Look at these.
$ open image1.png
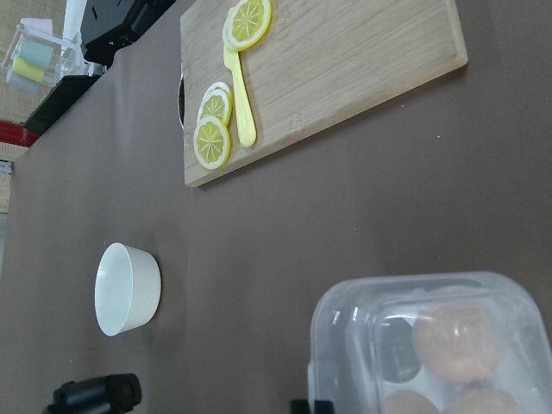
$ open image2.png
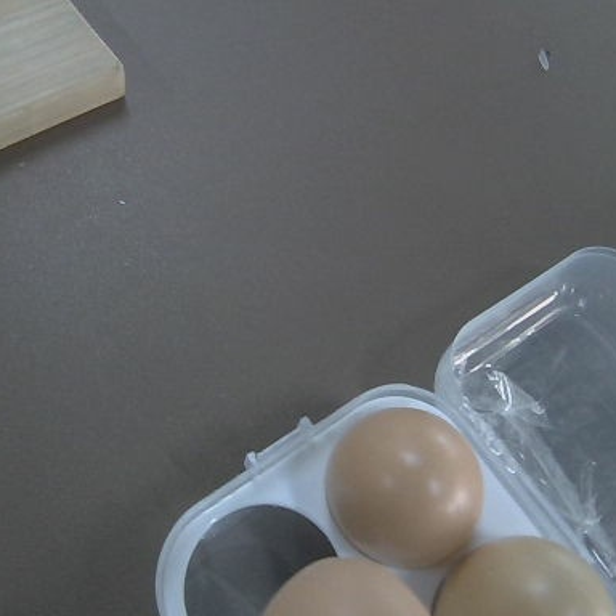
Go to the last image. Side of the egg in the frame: right.
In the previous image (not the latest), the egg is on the right.
